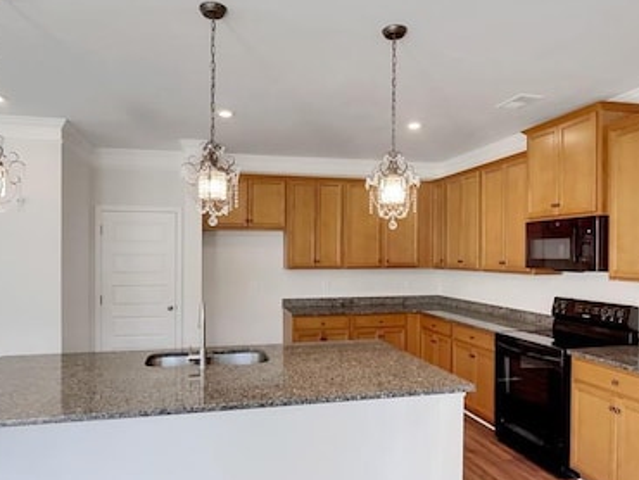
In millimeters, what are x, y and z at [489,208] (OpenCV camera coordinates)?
(1631, -291, 4801)

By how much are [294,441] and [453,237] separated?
11.2 ft

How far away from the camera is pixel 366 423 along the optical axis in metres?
2.74

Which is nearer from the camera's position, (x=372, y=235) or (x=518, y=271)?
(x=518, y=271)

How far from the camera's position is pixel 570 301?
4014 mm

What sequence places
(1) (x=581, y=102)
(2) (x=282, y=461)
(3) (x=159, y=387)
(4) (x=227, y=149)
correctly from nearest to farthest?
(3) (x=159, y=387)
(2) (x=282, y=461)
(1) (x=581, y=102)
(4) (x=227, y=149)

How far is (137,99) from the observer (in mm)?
3829

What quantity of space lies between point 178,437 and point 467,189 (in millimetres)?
3802

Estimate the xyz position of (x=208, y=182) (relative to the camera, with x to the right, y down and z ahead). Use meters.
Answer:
(-0.54, -0.27, 2.57)

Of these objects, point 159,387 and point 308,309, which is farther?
point 308,309

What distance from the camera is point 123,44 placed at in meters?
2.88

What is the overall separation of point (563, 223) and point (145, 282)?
414 cm

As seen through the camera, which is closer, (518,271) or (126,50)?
(126,50)

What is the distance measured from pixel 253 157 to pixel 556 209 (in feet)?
10.6

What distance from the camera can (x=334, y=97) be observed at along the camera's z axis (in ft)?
12.1

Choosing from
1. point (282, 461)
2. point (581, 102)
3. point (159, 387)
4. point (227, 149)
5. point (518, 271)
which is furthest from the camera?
point (227, 149)

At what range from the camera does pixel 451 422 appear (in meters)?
2.39

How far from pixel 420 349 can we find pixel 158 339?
2.86 m

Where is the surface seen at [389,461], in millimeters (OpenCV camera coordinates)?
(402, 1270, 2781)

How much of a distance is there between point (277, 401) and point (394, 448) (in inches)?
43.7

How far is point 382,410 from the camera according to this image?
9.04 feet

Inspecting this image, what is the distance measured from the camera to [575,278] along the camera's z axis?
13.2ft

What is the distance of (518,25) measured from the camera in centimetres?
253
